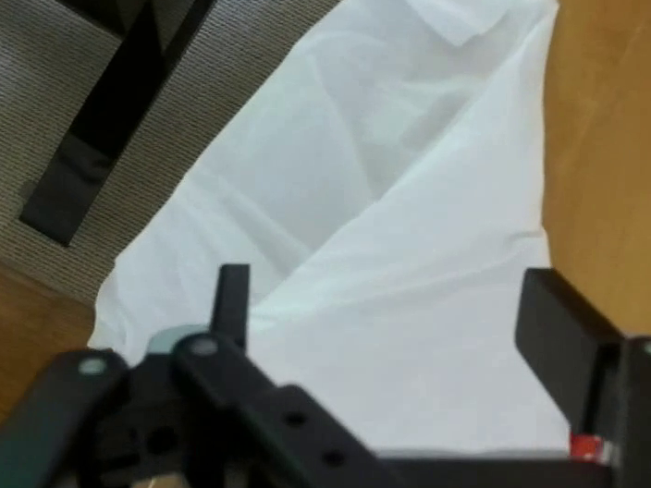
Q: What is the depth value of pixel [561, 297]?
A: 15.1 cm
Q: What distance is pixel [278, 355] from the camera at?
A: 19.9 cm
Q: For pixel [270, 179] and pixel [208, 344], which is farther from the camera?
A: pixel [270, 179]
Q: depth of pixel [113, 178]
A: 92.3 cm
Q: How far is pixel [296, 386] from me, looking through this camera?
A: 10.3 cm
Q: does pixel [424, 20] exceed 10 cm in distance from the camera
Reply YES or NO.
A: YES
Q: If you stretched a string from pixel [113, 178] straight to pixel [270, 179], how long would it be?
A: 76.4 cm
